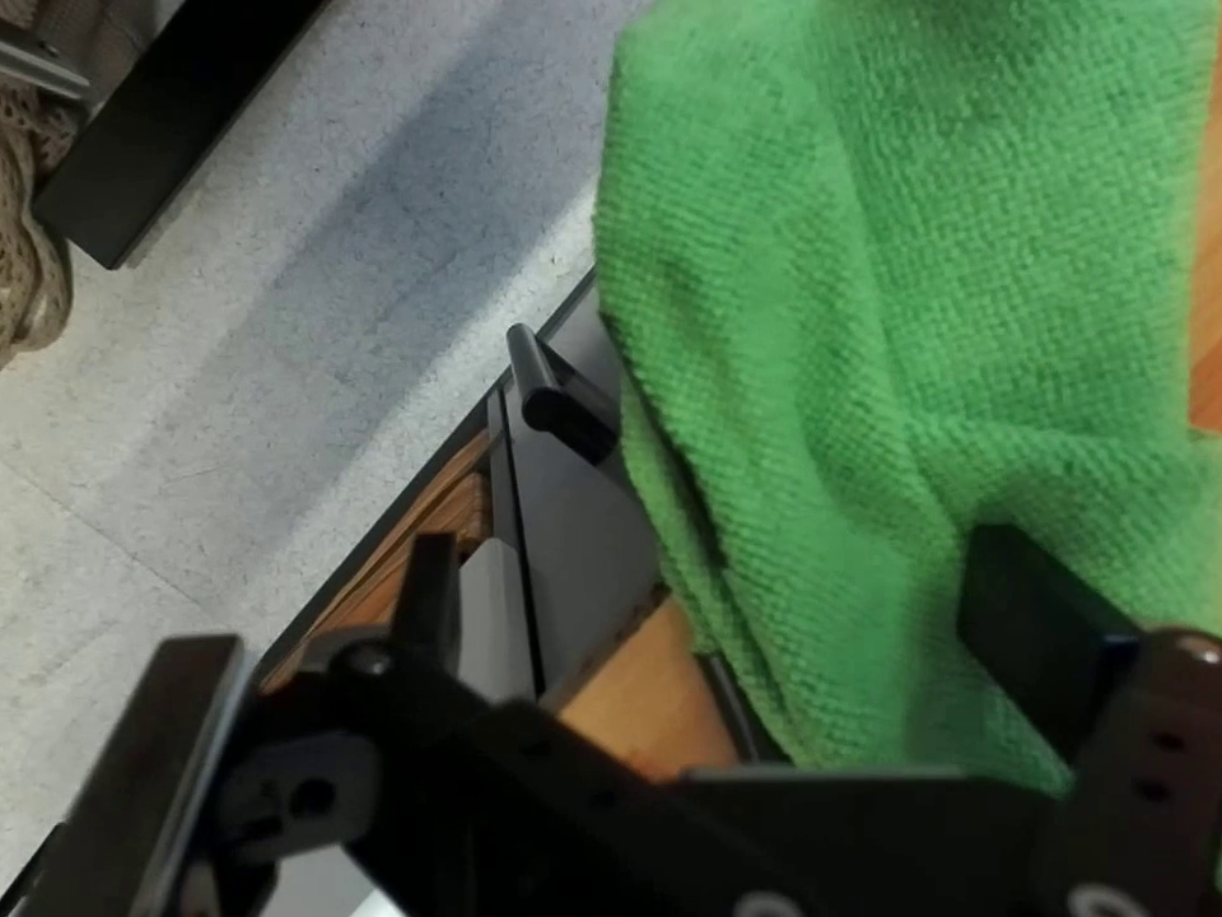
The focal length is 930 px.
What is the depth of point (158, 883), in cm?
8.0
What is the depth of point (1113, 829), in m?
0.08
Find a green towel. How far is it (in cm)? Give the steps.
Pixel: (900, 180)
Opposite edges: (639, 395), (1186, 395)
Size in the image = 1186 - 639 = 547 px
True size ≈ 8.7 cm
Distance from the camera = focal length · true size / size in the image = 930 · 8.7 / 547 = 14.8 cm
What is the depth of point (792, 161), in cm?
14.0
